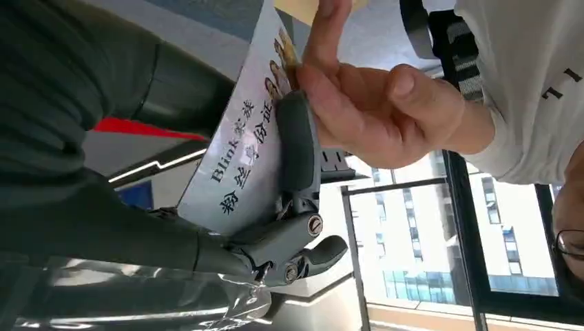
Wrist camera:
Operator: what is distance of point 185,33 to the camera
In metres, please.
Robot: 1.80 m
Operator: Which lies at the greater depth: point 539,271 or point 294,28?
Robot: point 539,271
Operator: How far away does point 541,301 sit from the point where this was shot? In metres, please.
Robot: 2.55 m
